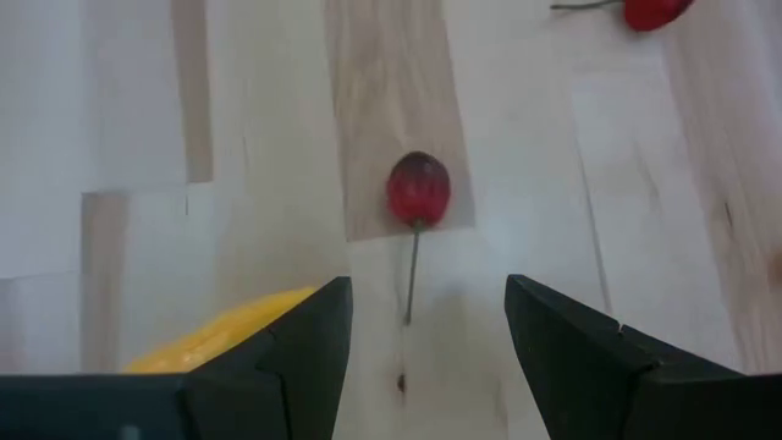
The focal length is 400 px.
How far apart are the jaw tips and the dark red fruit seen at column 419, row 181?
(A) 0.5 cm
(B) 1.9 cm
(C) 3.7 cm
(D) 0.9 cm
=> (C) 3.7 cm
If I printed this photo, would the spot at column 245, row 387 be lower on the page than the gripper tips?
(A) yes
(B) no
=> (A) yes
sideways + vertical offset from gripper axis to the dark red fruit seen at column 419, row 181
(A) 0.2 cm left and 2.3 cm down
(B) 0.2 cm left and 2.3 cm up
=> (B) 0.2 cm left and 2.3 cm up
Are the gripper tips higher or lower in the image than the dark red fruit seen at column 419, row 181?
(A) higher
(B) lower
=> (B) lower
